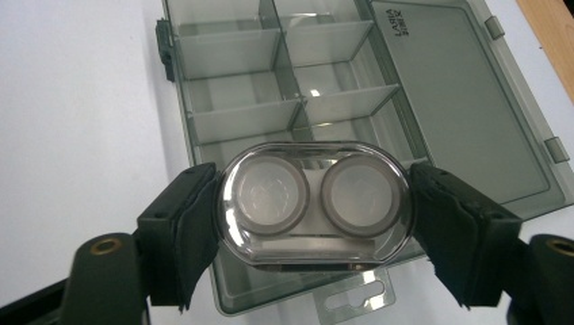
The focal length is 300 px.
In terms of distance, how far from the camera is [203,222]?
7.9cm

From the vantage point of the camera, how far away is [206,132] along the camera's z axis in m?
0.17

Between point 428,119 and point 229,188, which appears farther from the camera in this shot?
point 428,119

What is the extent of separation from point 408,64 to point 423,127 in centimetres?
5.2

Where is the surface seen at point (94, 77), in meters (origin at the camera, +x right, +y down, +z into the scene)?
(-0.126, -0.055, 0.192)

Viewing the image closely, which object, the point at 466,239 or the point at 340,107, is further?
the point at 340,107

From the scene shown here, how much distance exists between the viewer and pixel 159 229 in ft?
0.21

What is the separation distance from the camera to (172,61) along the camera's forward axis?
17.3 cm

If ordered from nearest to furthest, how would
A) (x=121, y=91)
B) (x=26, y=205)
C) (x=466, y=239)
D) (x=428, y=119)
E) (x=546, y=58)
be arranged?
(x=466, y=239)
(x=26, y=205)
(x=121, y=91)
(x=428, y=119)
(x=546, y=58)

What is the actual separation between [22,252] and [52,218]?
0.068ft

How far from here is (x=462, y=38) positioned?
25.2 centimetres

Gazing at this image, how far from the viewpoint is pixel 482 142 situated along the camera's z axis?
223mm

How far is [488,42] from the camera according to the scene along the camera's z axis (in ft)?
0.84

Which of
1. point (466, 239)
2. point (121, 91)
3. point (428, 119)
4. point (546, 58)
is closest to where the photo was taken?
point (466, 239)

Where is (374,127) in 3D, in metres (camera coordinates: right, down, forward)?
(0.064, -0.025, 0.215)

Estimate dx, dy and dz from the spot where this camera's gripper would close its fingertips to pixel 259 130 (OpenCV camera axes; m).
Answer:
(-0.026, -0.027, 0.078)

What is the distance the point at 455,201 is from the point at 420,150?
110 mm

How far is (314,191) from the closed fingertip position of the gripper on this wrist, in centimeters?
2.7

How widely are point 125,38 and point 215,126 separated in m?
0.10

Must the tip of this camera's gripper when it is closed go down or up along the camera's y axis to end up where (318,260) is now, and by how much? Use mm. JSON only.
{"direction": "down", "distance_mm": 21}

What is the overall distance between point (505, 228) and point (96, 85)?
0.22 m

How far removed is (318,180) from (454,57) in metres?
0.22

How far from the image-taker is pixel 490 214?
64 millimetres

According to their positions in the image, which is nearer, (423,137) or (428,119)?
(423,137)

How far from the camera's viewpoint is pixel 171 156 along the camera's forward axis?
7.30 inches

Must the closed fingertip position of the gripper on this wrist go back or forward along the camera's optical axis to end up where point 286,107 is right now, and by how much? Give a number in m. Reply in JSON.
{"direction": "forward", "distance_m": 0.057}

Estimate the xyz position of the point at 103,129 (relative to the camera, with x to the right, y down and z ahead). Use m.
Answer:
(-0.115, -0.021, 0.183)
